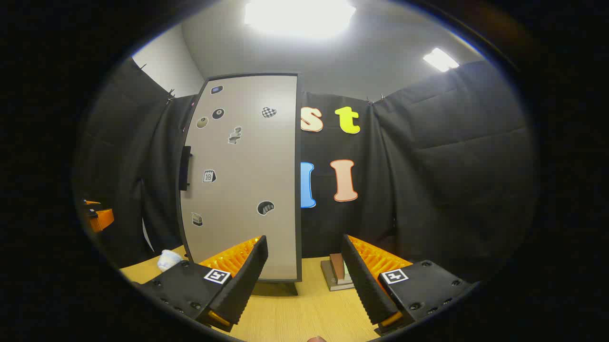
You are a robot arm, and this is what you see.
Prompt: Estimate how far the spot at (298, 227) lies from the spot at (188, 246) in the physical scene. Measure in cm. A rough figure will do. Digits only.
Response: 38

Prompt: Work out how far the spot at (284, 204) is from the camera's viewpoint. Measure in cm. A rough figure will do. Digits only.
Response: 39

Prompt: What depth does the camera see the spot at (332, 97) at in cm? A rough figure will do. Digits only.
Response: 108

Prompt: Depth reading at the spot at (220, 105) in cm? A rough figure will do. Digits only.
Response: 40

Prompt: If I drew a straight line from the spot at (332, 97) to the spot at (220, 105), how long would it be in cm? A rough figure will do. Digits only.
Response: 96

